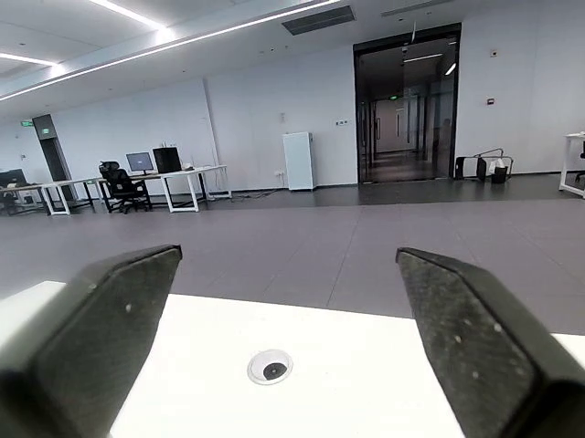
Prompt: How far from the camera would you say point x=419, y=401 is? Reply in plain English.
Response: Point x=419, y=401 sits about 0.285 m away.

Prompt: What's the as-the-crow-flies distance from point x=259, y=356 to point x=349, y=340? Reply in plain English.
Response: That's roughly 0.124 m.

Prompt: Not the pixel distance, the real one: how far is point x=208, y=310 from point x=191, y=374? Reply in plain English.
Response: My estimate is 0.147 m.

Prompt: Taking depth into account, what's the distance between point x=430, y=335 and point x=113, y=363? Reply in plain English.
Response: About 0.083 m apart.

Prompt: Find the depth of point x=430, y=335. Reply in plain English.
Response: 0.079 m, roughly.

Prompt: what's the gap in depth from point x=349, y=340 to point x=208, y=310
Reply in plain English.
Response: I'd say 0.115 m.

